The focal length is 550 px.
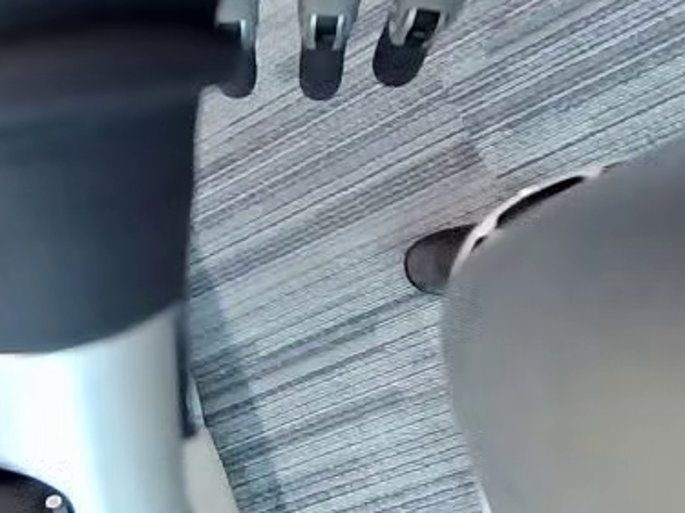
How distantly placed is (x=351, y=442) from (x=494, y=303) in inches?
20.33

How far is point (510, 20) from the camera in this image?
2.068ft

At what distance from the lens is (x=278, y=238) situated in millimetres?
650

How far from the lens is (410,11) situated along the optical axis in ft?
0.413

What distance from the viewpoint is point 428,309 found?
61.4 cm

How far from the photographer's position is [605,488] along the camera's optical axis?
10.3cm

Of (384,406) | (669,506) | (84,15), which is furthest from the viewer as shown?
(384,406)

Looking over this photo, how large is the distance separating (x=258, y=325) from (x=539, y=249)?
539 mm

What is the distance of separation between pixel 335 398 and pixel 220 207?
262 mm

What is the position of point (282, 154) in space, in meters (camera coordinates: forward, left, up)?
(0.660, 0.073, 0.125)

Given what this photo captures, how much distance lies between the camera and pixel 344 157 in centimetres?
64.7

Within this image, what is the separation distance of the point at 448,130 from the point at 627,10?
208 mm

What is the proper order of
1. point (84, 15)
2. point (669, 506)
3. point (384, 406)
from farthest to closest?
1. point (384, 406)
2. point (669, 506)
3. point (84, 15)

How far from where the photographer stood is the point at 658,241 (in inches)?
4.34

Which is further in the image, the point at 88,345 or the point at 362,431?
the point at 362,431

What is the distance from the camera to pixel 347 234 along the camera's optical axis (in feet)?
2.087

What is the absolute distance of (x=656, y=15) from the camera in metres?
0.605

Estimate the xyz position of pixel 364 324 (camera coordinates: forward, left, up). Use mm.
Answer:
(623, -22, -73)

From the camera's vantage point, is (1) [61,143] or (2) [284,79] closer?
(1) [61,143]

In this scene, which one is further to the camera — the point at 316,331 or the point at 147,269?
the point at 316,331

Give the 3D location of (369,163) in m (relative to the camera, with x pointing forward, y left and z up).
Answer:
(0.641, -0.030, 0.107)

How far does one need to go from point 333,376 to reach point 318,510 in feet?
0.456

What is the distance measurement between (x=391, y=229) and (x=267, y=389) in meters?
0.229
